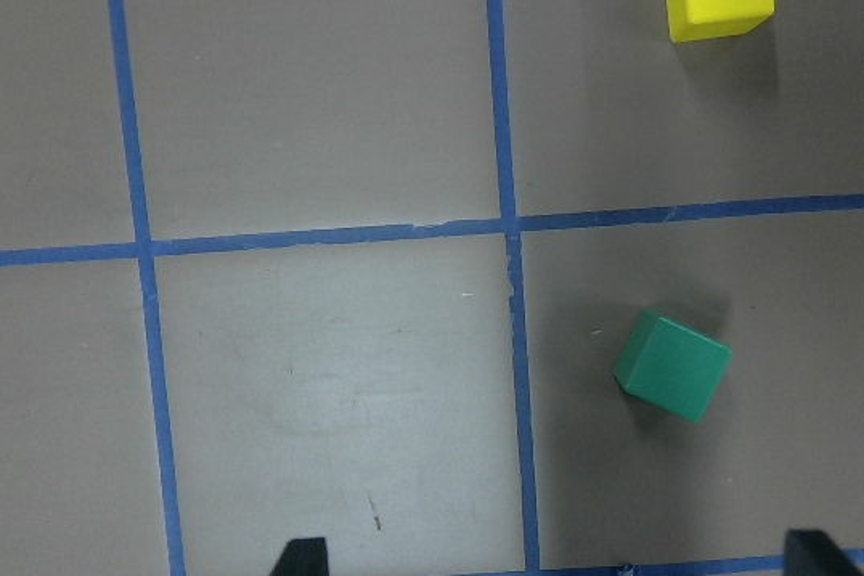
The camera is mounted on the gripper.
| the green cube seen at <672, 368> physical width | 58 mm |
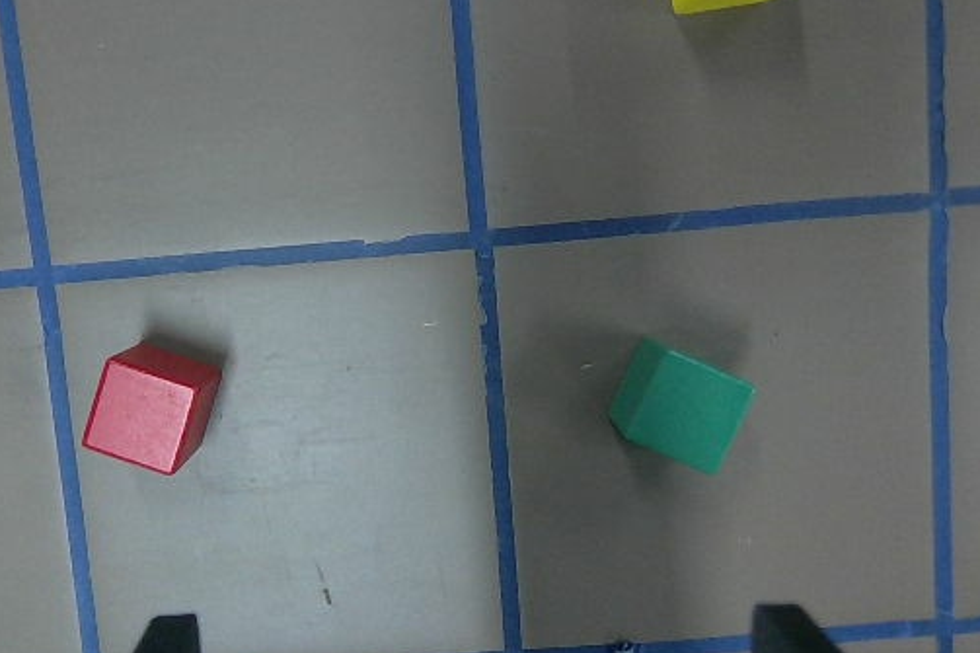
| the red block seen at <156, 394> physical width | 57 mm |
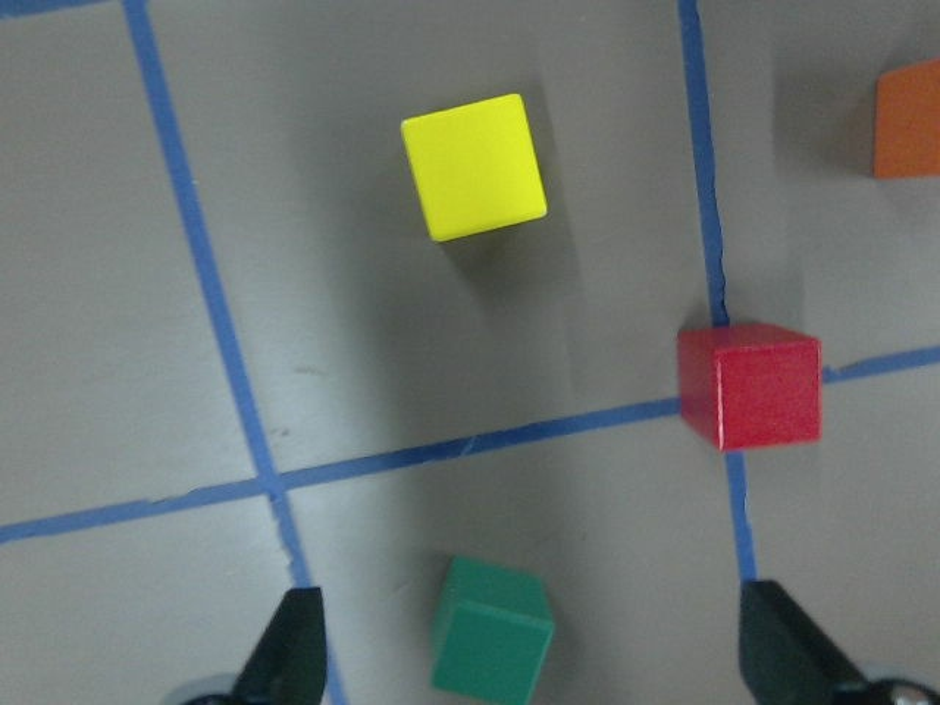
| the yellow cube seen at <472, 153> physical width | 48 mm |
